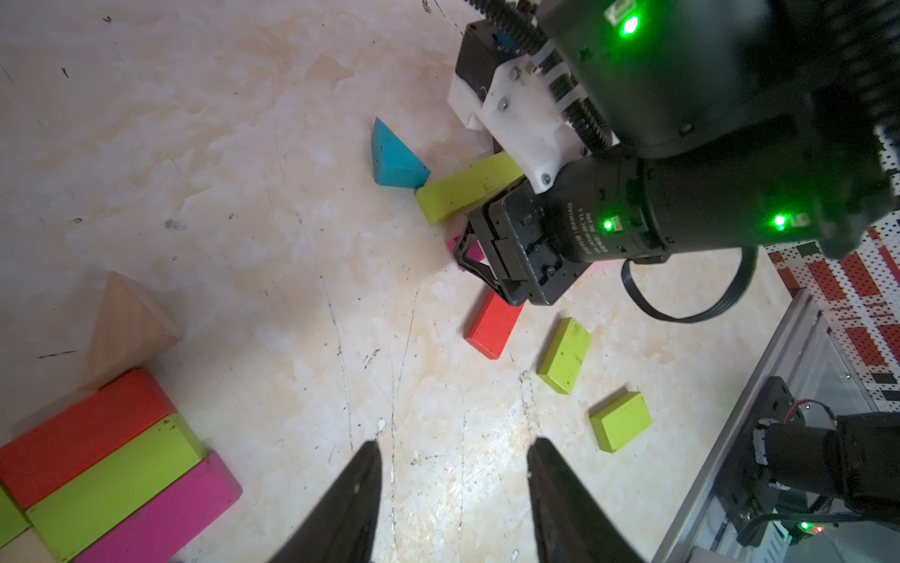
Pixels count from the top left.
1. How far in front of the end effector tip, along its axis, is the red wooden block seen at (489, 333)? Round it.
Approximately 15 cm.
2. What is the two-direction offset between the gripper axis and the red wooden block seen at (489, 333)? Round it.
Aligning the claw with the red wooden block seen at (489, 333) in the tool frame takes 3 cm to the right and 7 cm down.
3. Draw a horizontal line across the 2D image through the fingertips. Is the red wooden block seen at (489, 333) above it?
Yes.
